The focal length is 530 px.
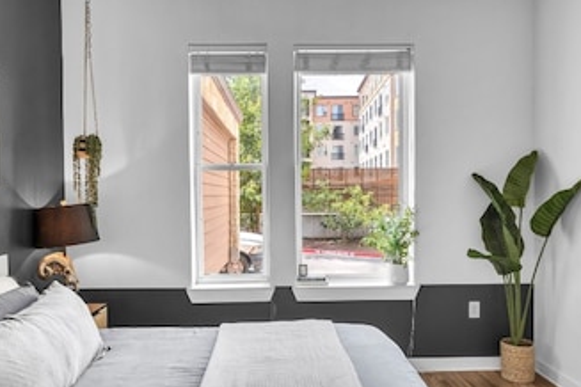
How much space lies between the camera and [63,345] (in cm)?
181

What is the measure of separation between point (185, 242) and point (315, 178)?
1045 millimetres

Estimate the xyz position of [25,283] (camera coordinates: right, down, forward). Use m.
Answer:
(-1.54, 0.53, 3.05)

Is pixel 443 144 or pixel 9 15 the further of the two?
pixel 443 144

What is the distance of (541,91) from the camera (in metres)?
3.73

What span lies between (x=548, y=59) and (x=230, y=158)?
233 cm

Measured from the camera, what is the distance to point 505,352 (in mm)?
3556

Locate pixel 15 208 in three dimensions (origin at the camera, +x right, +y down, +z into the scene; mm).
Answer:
(-1554, 90, 2974)

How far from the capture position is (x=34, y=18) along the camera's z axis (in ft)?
10.8

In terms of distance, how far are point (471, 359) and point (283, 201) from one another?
178 cm

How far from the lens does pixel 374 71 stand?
3816 mm

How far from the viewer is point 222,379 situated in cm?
178

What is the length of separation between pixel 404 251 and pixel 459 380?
37.7 inches

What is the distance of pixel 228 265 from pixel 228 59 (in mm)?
1498

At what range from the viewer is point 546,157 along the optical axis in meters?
3.65

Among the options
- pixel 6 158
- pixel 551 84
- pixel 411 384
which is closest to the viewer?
pixel 411 384

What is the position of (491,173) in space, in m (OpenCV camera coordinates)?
(1.45, -0.14, 3.78)

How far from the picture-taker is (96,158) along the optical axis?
3.51 m

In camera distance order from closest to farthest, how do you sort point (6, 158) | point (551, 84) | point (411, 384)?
point (411, 384) → point (6, 158) → point (551, 84)

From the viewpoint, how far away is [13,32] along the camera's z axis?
3007 mm

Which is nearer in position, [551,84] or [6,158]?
[6,158]

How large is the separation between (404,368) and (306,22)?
2603 millimetres
